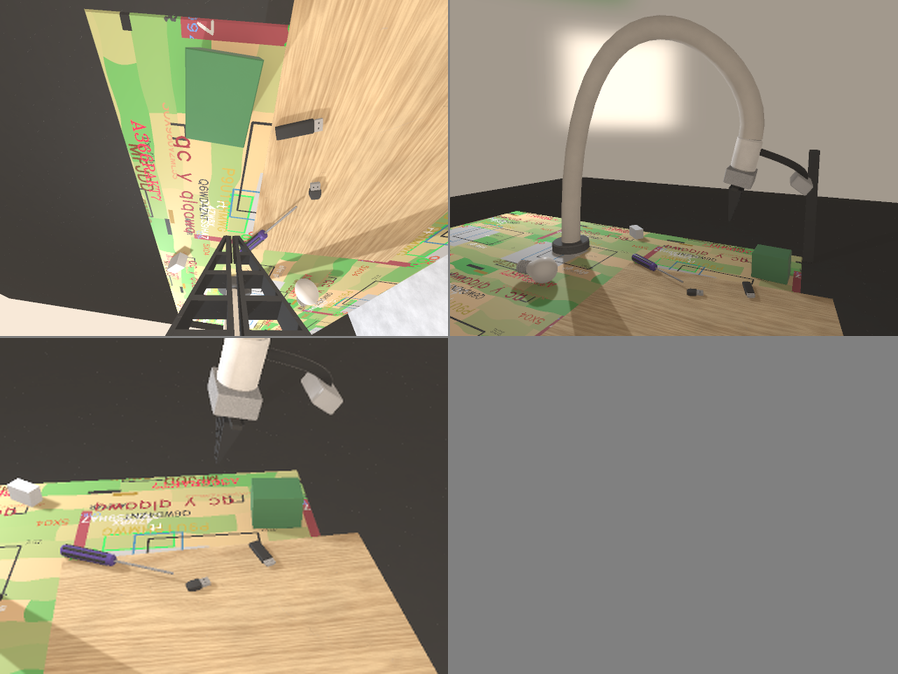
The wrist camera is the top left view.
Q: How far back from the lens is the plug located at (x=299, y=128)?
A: 18.5 cm
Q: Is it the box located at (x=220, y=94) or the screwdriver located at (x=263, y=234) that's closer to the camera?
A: the box
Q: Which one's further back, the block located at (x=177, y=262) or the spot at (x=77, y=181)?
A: the spot at (x=77, y=181)
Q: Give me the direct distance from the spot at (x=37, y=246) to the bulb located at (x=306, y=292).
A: 284.8 cm
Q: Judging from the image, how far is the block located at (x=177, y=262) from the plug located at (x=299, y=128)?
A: 36.4 cm
